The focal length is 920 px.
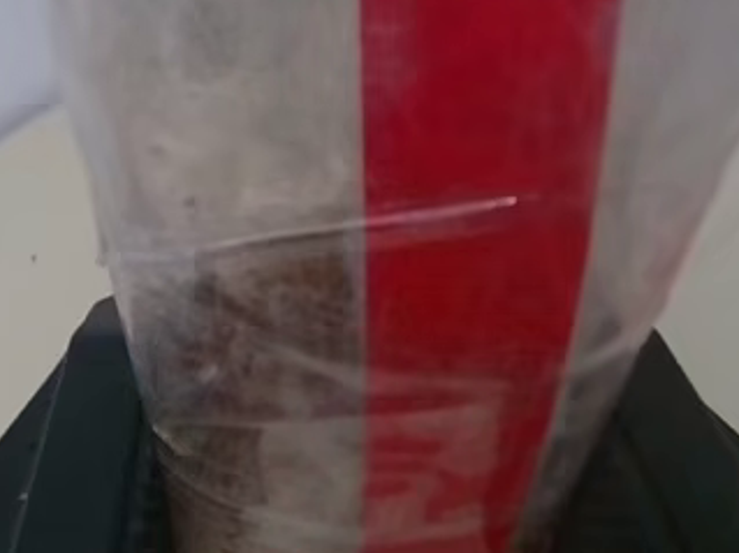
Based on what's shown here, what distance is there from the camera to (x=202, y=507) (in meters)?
0.067

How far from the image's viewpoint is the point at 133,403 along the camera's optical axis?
6.5cm

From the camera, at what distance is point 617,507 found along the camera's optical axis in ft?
0.214

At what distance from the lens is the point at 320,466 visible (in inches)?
2.49

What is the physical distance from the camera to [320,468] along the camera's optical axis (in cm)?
6.3

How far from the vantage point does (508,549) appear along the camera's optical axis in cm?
7.1

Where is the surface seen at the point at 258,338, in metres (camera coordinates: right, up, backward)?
(-0.007, -0.004, -0.060)

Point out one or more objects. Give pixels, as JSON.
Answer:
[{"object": "red label strip", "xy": [464, 195]}]

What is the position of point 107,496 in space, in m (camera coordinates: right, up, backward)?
(-0.017, -0.014, -0.058)

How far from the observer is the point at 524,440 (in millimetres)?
65

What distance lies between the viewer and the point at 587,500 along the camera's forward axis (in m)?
0.069
